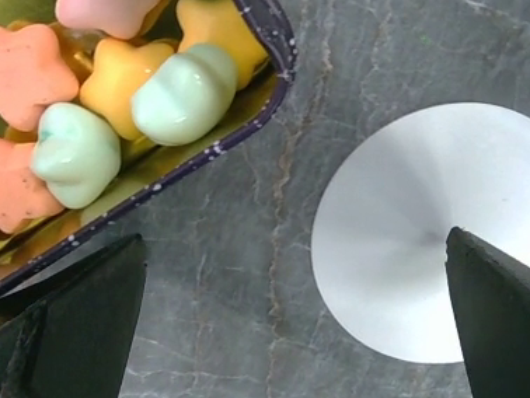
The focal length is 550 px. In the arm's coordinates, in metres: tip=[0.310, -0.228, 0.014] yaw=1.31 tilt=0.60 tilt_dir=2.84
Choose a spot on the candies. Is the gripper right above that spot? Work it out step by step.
Candies: at (23, 76)
Where the gripper would land: (293, 239)
Error right in the picture ≈ -0.058 m
Error up in the picture ≈ 0.048 m
Picture right, in the arm's axes = (cos(yaw), sin(yaw)) = (cos(1.31), sin(1.31)) = (0.258, 0.966)
Picture up, in the arm's axes = (-sin(yaw), cos(yaw)) = (-0.966, 0.258)
Move = error right × picture right + error up × picture up = -0.058 × (0.258, 0.966) + 0.048 × (-0.966, 0.258) = (-0.061, -0.044) m
New position = tip + move = (0.310, -0.228) + (-0.061, -0.044) = (0.249, -0.272) m
Distance to move = √((-0.061)² + (-0.044)²) = 0.075 m
Lined up (within 0.02 m)? 0.075 ≥ 0.02, so no
